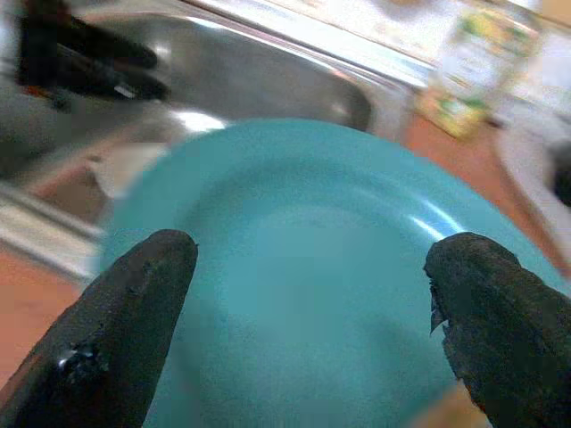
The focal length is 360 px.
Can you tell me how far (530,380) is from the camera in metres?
0.063

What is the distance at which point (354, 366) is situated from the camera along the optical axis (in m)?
0.152

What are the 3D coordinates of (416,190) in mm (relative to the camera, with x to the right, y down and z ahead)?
(85, -12, 228)

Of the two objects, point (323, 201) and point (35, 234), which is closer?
point (35, 234)

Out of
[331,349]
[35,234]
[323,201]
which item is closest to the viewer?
[331,349]

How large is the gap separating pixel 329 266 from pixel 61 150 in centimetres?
39.3

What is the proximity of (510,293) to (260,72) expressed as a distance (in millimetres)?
480

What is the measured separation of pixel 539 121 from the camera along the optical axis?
43.1 centimetres

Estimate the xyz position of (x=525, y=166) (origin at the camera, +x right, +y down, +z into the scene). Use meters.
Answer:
(0.231, -0.041, 0.338)

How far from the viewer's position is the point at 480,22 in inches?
13.93

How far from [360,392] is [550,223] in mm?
231

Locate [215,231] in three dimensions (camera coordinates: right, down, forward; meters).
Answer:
(-0.033, 0.011, 0.174)

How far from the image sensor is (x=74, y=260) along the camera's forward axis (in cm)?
17.1

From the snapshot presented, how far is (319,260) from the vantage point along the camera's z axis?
18.9 cm

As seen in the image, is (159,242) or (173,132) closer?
(159,242)

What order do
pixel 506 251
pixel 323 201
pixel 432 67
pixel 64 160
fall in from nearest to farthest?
pixel 506 251
pixel 323 201
pixel 64 160
pixel 432 67

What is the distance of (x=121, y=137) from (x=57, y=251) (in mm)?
353

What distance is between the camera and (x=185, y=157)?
0.181m

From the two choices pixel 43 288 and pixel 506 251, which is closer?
pixel 506 251

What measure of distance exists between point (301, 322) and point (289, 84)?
39.7cm

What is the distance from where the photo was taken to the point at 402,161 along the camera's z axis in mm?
232

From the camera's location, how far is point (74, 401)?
0.181ft
